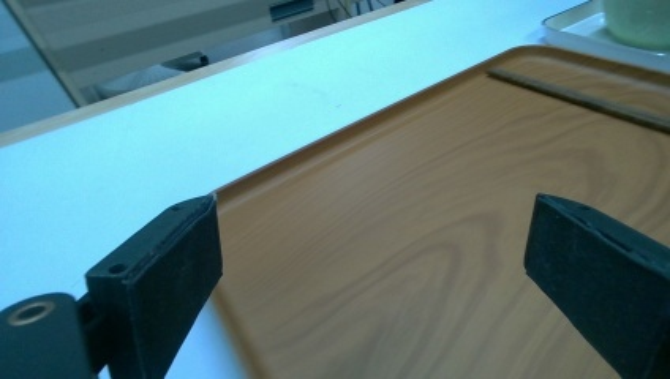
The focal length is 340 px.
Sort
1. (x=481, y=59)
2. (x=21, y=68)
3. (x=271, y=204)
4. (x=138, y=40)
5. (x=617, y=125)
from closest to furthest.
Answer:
(x=271, y=204)
(x=617, y=125)
(x=481, y=59)
(x=21, y=68)
(x=138, y=40)

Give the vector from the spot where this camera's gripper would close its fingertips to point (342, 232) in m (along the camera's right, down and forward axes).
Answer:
(-0.006, 0.020, 0.090)

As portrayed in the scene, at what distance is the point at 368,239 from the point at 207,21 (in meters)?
1.358

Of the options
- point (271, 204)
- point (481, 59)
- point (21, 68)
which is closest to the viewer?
point (271, 204)

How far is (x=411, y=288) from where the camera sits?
0.171 metres

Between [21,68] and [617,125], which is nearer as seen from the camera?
[617,125]

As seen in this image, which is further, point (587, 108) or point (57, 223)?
point (587, 108)

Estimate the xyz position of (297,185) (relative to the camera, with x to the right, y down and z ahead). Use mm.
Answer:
(-25, -2, 237)

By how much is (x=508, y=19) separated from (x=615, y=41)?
0.134 meters

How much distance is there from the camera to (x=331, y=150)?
0.854 ft

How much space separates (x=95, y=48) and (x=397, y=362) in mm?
1392

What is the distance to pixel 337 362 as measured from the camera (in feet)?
0.487

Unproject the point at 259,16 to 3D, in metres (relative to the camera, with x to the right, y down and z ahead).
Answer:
(-0.299, -0.695, 1.374)

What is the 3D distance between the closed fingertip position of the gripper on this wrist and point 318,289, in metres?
0.080

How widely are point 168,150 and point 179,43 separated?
3.858 feet

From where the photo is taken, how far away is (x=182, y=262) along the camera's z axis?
0.074m

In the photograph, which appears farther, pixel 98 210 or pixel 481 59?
pixel 481 59

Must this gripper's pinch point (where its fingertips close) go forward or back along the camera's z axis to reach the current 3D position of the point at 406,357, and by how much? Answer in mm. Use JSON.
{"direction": "forward", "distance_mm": 34}

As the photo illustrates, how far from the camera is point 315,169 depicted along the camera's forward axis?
24.8 cm

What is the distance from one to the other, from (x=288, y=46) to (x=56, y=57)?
103.4cm

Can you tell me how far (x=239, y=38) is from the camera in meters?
1.379

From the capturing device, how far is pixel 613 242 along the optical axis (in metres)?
0.070

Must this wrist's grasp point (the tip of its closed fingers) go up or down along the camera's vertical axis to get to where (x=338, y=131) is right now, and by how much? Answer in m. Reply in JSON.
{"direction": "up", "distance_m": 0.050}

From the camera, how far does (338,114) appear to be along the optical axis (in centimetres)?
30.7

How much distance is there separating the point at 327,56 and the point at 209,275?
373 millimetres

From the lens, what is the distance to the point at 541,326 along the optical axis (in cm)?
14.9

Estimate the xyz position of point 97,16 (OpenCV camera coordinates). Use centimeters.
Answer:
(-76.0, -55.2, 108.7)
